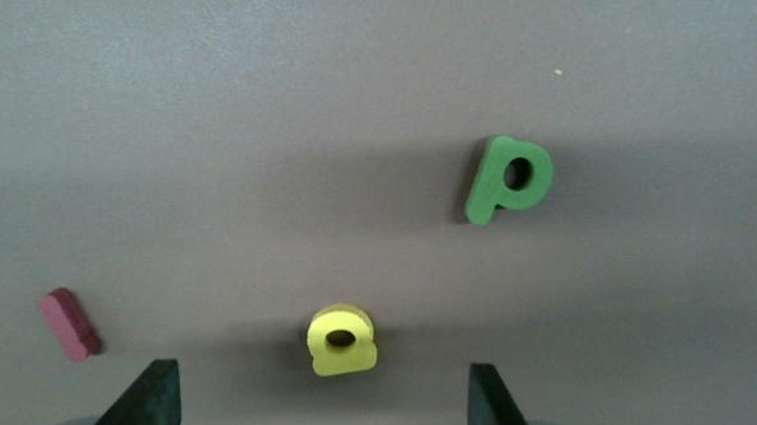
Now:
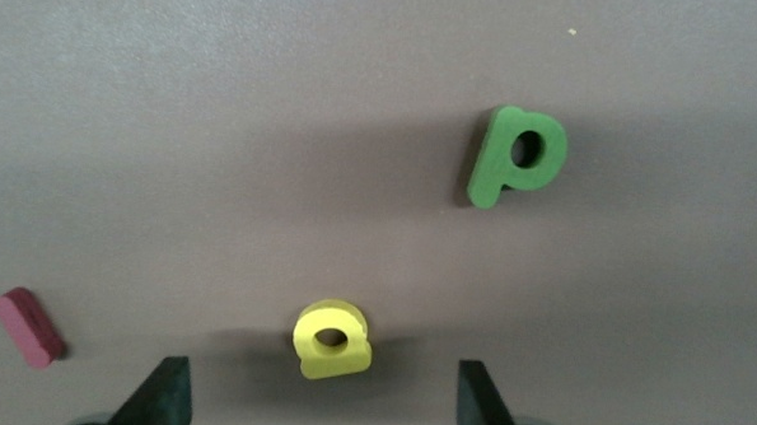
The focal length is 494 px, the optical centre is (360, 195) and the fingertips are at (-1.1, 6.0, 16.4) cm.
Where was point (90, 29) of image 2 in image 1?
[137, 60]
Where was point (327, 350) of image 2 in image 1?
[337, 349]
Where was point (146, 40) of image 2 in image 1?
[186, 71]
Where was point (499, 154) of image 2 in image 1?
[493, 178]
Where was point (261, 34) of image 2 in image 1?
[286, 69]
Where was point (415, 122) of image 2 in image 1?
[419, 148]
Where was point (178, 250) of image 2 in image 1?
[206, 256]
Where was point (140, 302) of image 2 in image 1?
[170, 303]
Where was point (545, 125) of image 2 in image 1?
[534, 153]
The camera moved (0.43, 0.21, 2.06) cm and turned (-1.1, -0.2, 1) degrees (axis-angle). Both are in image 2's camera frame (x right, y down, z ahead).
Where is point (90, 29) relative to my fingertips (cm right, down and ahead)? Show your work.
Same point in image 1: (137, 60)
Lens distortion: small
With the camera's turn undone = (137, 60) rotated by (1.1, 0.2, -1) degrees = (135, 54)
Shift in x = 135 − 90 = 45 px
Pixels from centre = 135 − 360 = -225 px
Depth = (focal length × move right − pixels from centre × move ahead) ÷ shift = (494 × 0.43 − (-225) × 2.06) ÷ 45 = (212.42 − (-463.5)) ÷ 45 = 675.92 ÷ 45 = 15.0 cm
Right of the camera = (x − centre x) × depth ÷ focal length = (90 − 360) × 15.0 ÷ 494 = -8.2 cm
Down from the camera = (y − centre y) × depth ÷ focal length = (29 − 195) × 15.0 ÷ 494 = -5.0 cm
From the fingertips = (right, down, depth) − fingertips = (-8.2, -5.0, 15.0) − (-1.1, 6.0, 16.4) = (-7.1, -11.0, -1.4) cm
Is that point where the fingertips would close? no
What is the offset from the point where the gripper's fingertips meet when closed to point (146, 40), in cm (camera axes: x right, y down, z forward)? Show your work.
Same point in image 1: (186, 71)
Lens distortion: small
With the camera's turn undone = (186, 71) rotated by (1.1, 0.2, -1) degrees = (185, 64)
Shift in x = 185 − 146 = 39 px
Pixels from centre = 185 − 360 = -175 px
Depth = (focal length × move right − pixels from centre × move ahead) ÷ shift = (494 × 0.43 − (-175) × 2.06) ÷ 39 = (212.42 − (-360.5)) ÷ 39 = 572.92 ÷ 39 = 14.7 cm
Right of the camera = (x − centre x) × depth ÷ focal length = (146 − 360) × 14.7 ÷ 494 = -6.4 cm
Down from the camera = (y − centre y) × depth ÷ focal length = (40 − 195) × 14.7 ÷ 494 = -4.6 cm
From the fingertips = (right, down, depth) − fingertips = (-6.4, -4.6, 14.7) − (-1.1, 6.0, 16.4) = (-5.3, -10.6, -1.7) cm
Is that point where the fingertips would close? no
